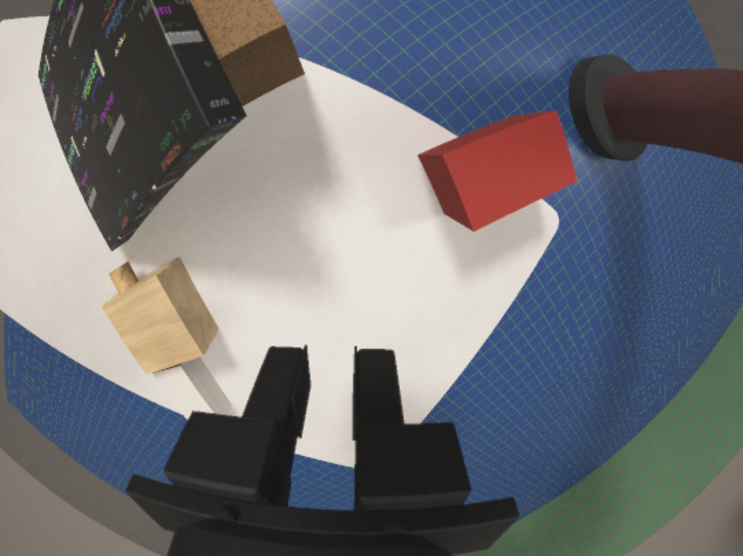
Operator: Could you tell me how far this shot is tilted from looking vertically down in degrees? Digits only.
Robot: 23
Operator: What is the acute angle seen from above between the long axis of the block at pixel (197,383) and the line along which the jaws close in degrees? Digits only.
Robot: 73
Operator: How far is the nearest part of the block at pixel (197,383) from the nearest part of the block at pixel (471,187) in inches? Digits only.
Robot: 8.7
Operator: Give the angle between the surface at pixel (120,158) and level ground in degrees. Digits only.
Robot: 33
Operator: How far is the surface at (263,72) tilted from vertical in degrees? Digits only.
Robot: 0
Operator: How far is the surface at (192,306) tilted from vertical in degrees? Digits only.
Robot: 0
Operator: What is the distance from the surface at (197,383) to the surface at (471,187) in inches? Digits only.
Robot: 9.3
